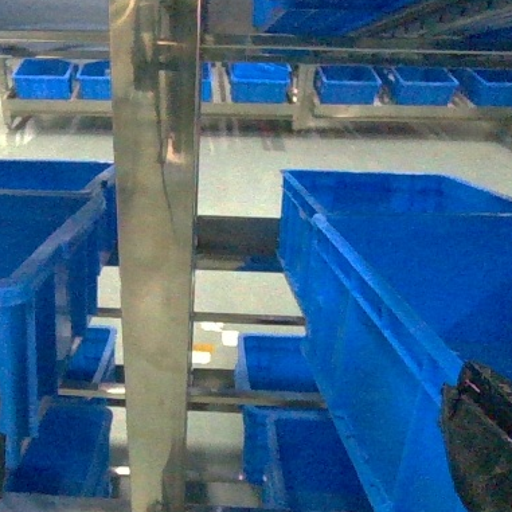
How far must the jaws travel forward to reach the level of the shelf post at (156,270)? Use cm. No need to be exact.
About 16 centimeters.
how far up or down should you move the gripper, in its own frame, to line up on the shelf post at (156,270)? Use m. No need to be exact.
Go 0.07 meters down.
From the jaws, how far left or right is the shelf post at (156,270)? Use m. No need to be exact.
That's 0.02 meters to the left.
